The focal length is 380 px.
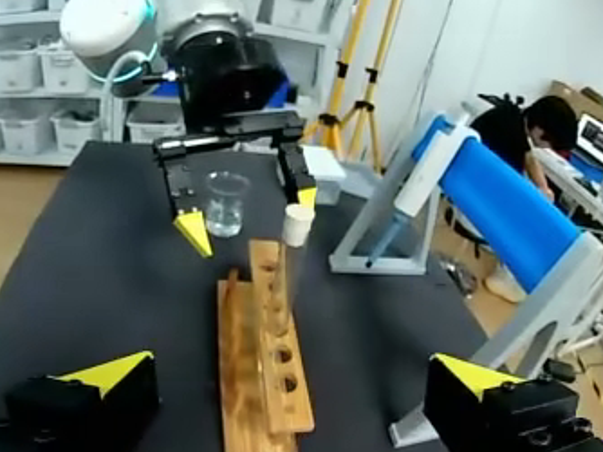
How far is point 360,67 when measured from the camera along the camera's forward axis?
93.65 inches

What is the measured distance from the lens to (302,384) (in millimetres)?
304

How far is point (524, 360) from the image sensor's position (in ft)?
1.123

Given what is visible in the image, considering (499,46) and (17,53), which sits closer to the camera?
(17,53)

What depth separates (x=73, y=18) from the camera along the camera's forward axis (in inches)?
12.11

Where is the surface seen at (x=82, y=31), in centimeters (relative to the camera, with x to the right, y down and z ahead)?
(-22.8, -20.3, 31.2)

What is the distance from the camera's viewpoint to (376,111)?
8.604 ft

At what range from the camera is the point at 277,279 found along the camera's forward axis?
12.25 inches

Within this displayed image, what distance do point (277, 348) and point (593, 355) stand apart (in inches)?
87.37

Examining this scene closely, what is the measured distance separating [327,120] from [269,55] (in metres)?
1.697

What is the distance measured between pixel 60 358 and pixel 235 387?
199mm

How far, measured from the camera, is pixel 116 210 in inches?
22.78

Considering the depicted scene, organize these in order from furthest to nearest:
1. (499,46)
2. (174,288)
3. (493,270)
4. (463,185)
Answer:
(499,46), (493,270), (174,288), (463,185)

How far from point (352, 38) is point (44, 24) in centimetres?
187.2

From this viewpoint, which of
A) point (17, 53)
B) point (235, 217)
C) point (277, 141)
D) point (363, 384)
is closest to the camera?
point (277, 141)

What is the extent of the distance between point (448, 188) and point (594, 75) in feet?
12.717

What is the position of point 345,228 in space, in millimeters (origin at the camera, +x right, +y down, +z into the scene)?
(79, 5, 680)

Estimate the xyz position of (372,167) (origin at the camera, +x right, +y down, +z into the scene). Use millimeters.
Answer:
(515, -424, 2702)

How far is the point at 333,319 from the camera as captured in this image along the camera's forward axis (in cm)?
49.3

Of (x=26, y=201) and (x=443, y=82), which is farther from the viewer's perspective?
(x=443, y=82)

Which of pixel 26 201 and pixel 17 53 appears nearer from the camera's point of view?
pixel 17 53

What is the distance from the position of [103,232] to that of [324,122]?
154.3 cm

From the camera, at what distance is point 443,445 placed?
0.354 meters
